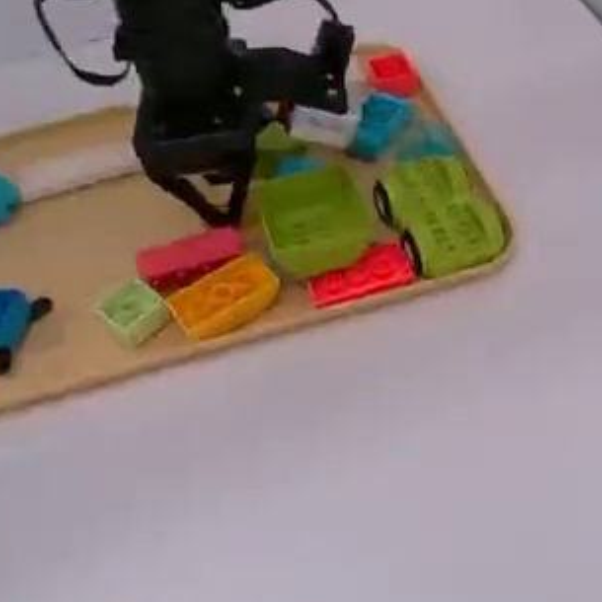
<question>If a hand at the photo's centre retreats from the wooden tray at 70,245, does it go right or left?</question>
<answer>right</answer>
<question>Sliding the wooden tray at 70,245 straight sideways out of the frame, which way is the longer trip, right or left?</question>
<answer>right</answer>
